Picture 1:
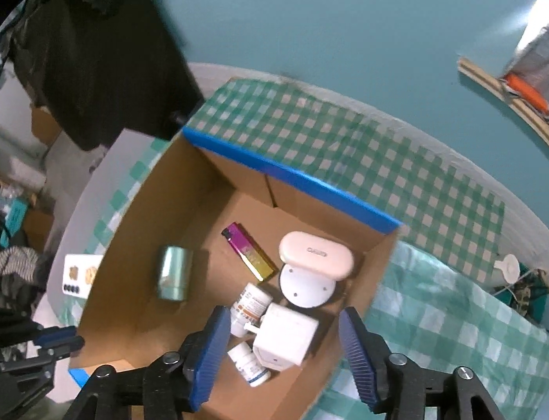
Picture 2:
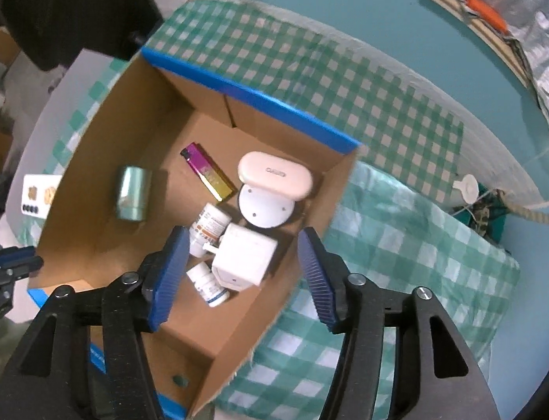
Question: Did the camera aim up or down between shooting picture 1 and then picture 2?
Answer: down

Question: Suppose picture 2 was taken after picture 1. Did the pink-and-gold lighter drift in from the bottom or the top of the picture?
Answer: the bottom

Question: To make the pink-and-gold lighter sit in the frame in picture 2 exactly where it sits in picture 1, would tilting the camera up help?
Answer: yes

